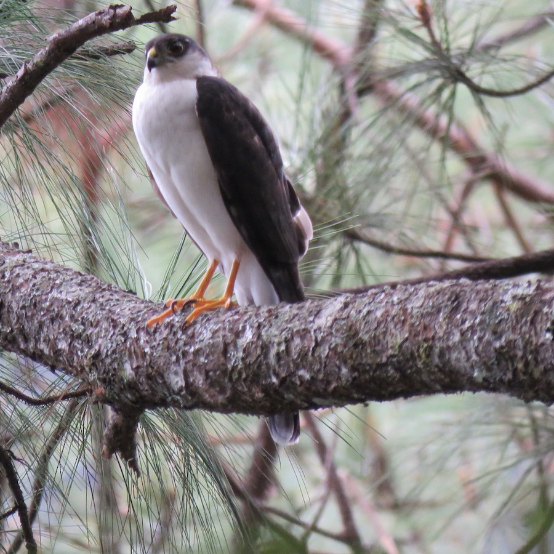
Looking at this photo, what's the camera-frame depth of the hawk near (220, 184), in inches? The distance from the camera to the hawk near (220, 184) is 33.2 in.
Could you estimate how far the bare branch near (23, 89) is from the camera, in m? From the viewpoint of this photo, the bare branch near (23, 89) is 0.701 m away.
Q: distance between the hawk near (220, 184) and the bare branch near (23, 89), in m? Straight-line distance, the hawk near (220, 184) to the bare branch near (23, 89): 0.190 m.
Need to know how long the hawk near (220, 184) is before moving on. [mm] From one end to the other, the hawk near (220, 184) is roughly 311 mm.
